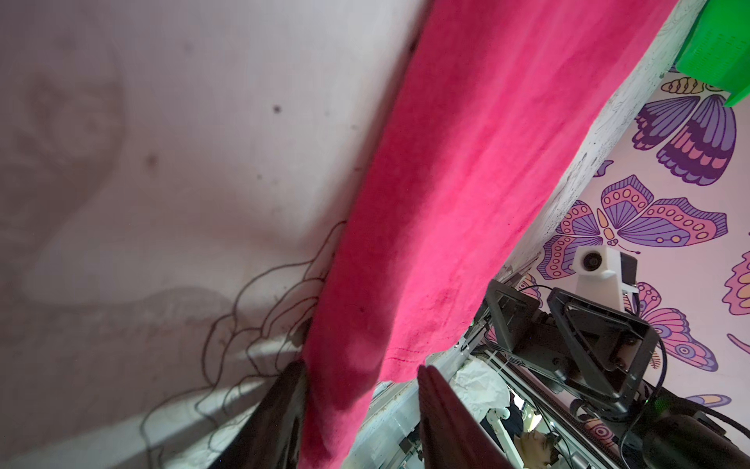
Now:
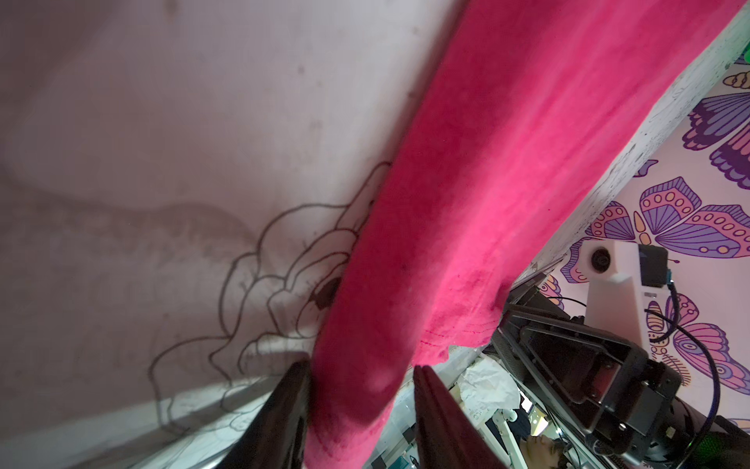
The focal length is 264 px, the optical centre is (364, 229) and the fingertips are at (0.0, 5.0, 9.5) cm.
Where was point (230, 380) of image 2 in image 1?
[216, 422]
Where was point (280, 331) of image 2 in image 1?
[260, 372]
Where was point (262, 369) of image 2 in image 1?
[246, 407]
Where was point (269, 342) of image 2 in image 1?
[251, 383]
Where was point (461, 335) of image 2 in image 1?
[437, 347]
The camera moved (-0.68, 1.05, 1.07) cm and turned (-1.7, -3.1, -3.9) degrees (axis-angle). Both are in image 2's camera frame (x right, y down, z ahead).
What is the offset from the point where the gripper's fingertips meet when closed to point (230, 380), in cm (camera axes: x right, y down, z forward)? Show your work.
Match in image 1: (216, 422)
Lens distortion: small, but non-square pixels can throw off triangulation
Depth by eye ≈ 7.7 cm
Right of the camera ≈ -3.9 cm
Down from the camera ≈ 4.1 cm
Offset = (right, down, depth) − fingertips = (-3.9, 4.1, 7.7) − (0.0, 5.0, 9.5) = (-3.9, -0.9, -1.8) cm
Between the fingers? maybe
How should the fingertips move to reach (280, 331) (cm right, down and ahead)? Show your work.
Match in image 1: (260, 372)
Lens distortion: small, but non-square pixels can throw off triangulation
Depth by eye ≈ 7.8 cm
Right of the camera ≈ -2.5 cm
Down from the camera ≈ 2.8 cm
Offset = (right, down, depth) − fingertips = (-2.5, 2.8, 7.8) − (0.0, 5.0, 9.5) = (-2.5, -2.2, -1.7) cm
Between the fingers? no
